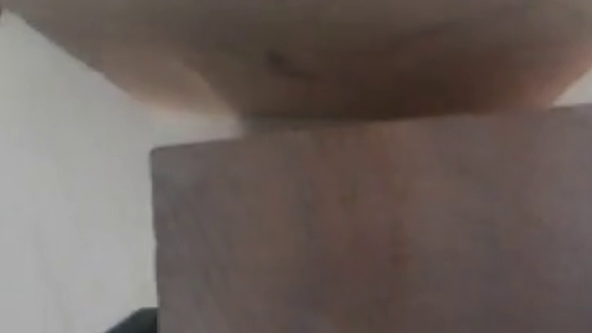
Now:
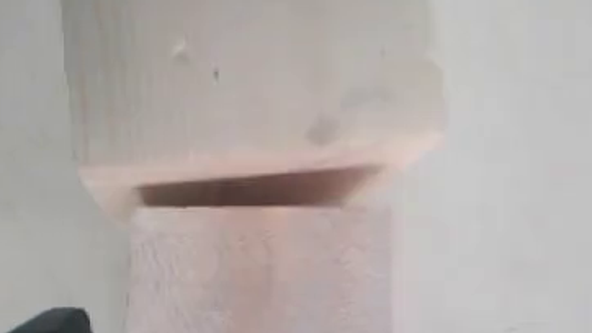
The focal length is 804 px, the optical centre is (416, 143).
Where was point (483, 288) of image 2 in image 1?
out of view
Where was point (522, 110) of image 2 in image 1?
out of view
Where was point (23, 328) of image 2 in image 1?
on the gripper
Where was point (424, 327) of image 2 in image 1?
out of view
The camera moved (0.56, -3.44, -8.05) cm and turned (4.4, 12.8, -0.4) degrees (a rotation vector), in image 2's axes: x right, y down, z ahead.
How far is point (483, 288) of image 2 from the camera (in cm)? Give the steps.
Same point in image 1: out of view, so can't triangulate
Depth by eye ≈ 26.3 cm
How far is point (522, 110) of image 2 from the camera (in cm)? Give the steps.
Same point in image 1: out of view, so can't triangulate
Depth by eye ≈ 27.6 cm
